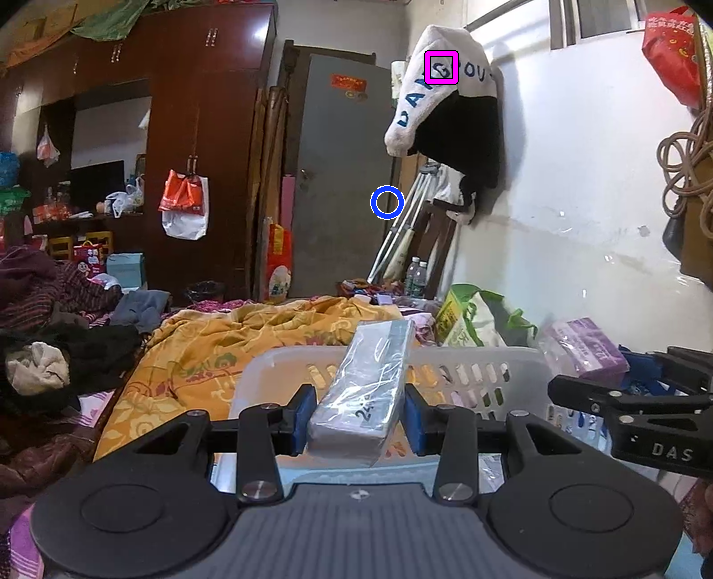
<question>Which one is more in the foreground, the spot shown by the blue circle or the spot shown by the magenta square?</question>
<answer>The spot shown by the magenta square</answer>
